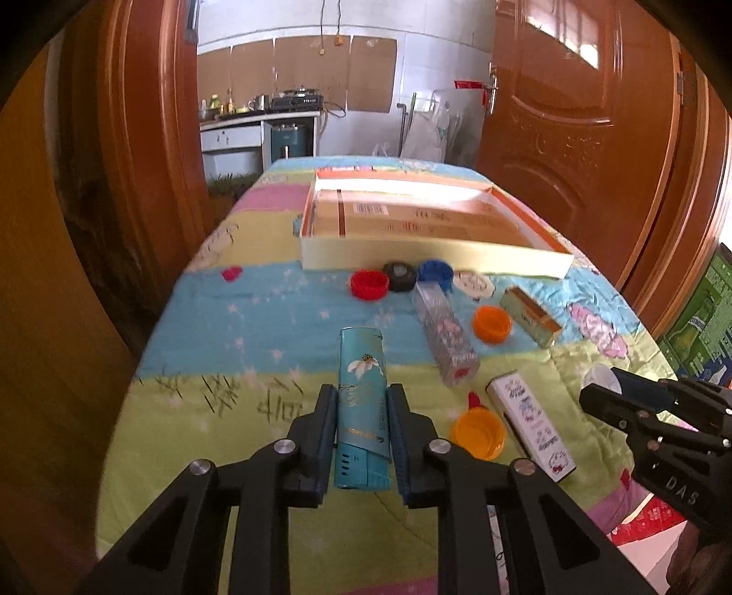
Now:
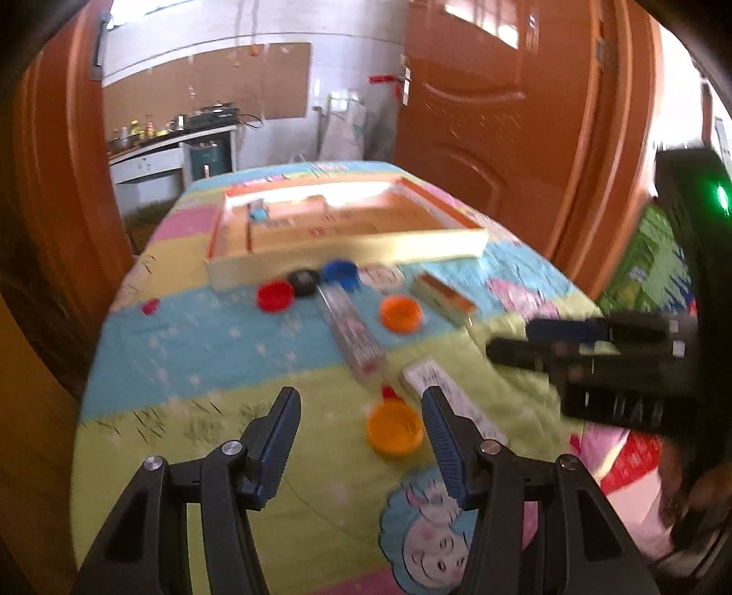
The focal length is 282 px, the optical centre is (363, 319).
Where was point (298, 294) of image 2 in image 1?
[392, 286]
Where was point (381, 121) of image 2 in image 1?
[465, 127]
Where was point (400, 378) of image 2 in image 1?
[486, 388]
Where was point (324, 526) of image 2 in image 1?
[392, 525]
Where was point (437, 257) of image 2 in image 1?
[525, 274]
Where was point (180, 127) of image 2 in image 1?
[261, 106]
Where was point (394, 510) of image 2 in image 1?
hidden
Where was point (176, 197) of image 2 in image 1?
[254, 173]
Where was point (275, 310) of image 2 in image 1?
[368, 298]
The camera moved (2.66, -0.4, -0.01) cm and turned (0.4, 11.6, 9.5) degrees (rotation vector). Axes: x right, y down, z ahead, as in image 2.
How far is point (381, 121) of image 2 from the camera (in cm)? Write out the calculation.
Match in image 1: (465, 127)
Lens distortion: too large to triangulate
Depth ≈ 144.3 cm
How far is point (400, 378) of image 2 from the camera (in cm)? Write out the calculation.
Match in image 1: (486, 388)
Lens distortion: too large to triangulate
Depth ≈ 17.7 cm
